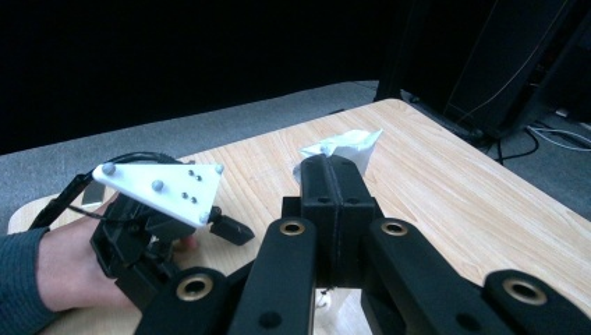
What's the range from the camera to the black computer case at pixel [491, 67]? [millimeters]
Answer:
1220 millimetres
